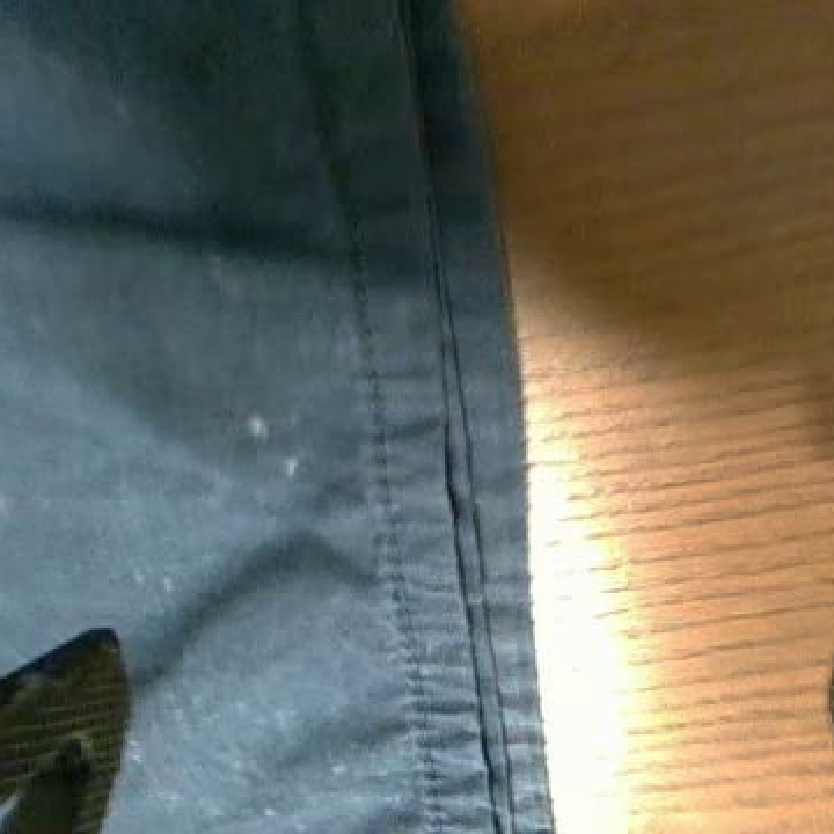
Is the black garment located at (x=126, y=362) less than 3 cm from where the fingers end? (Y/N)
N
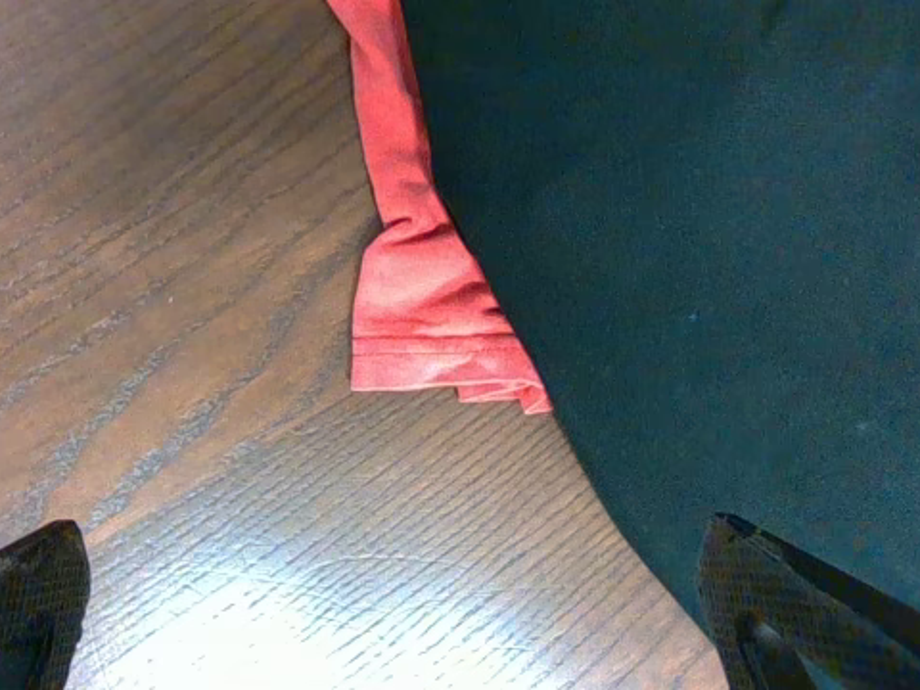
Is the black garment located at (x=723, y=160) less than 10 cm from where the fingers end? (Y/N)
N
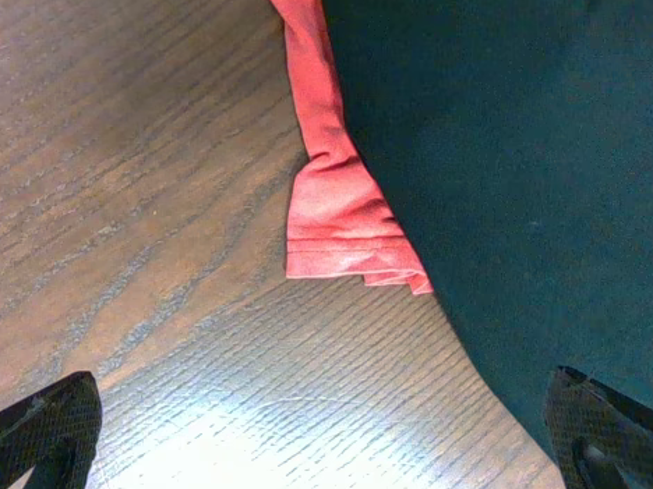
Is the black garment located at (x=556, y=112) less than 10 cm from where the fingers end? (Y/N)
N
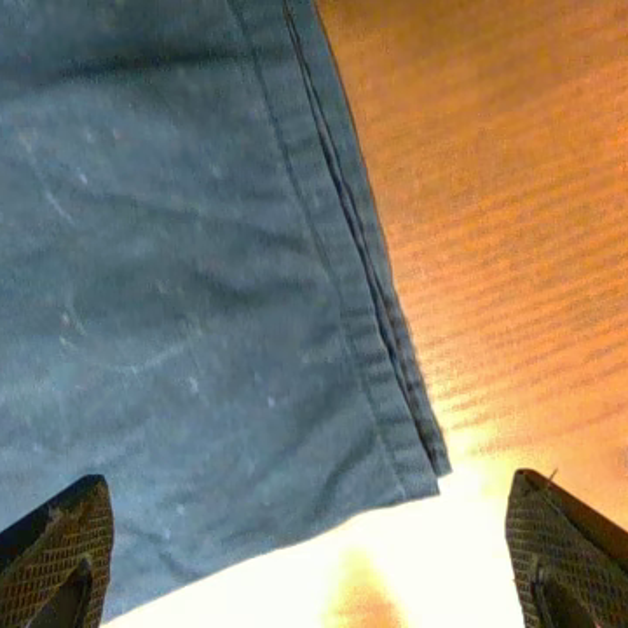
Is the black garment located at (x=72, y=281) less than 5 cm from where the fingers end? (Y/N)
N
